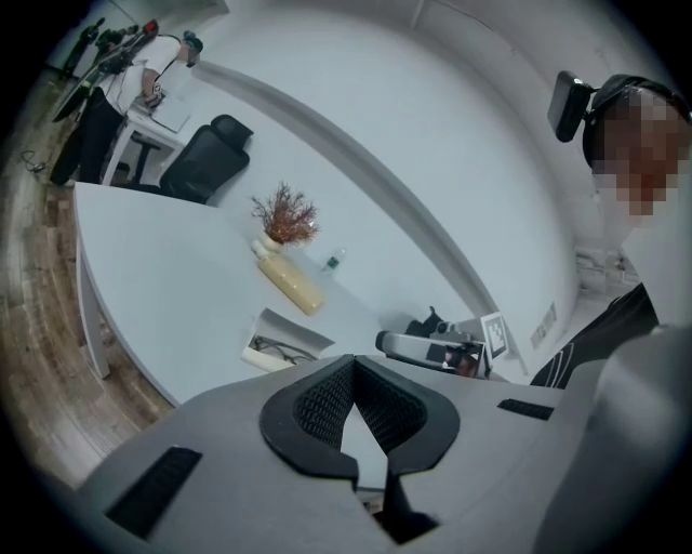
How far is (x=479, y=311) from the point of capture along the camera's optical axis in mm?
1205

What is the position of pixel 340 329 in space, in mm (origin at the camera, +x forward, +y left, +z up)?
(547, 31, -185)

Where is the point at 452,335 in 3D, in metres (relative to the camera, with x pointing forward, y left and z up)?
(0.207, -0.150, -0.087)

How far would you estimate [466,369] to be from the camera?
0.530ft

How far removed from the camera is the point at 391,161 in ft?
2.706

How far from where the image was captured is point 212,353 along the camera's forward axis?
176mm

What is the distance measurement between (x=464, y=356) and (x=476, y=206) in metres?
1.166

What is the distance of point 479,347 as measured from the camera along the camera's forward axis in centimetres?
16.4

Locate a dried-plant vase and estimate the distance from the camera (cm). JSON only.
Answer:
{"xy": [284, 215], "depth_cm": 47.9}

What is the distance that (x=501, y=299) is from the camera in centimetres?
103.5

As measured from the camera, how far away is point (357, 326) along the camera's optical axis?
0.696 m

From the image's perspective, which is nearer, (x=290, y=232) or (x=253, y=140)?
(x=290, y=232)

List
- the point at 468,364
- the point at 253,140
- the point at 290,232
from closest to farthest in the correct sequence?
1. the point at 468,364
2. the point at 290,232
3. the point at 253,140

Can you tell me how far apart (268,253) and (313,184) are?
699mm

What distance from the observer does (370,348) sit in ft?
1.948

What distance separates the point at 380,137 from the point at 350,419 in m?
1.228

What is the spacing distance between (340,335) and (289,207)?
0.444m

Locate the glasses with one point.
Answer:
(280,352)

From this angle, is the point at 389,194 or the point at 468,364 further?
the point at 389,194
